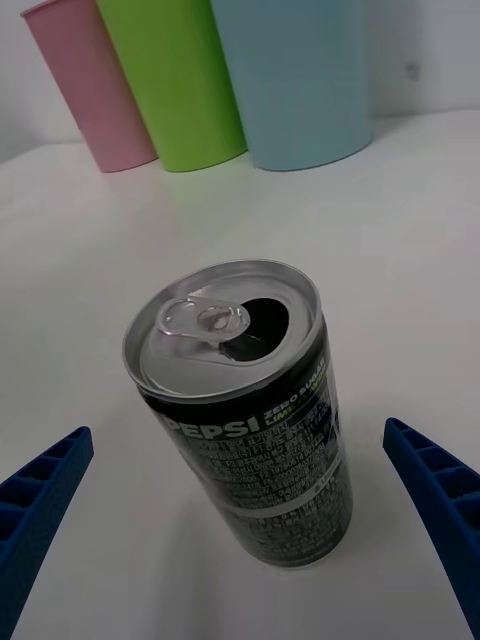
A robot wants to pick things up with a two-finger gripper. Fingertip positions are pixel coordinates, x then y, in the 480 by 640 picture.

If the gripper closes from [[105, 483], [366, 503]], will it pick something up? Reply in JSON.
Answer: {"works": false, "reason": "slips"}

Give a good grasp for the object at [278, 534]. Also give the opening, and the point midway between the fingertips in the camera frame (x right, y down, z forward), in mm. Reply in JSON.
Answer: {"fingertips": [[126, 435], [361, 346]], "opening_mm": 76, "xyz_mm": [3, 20, 119]}

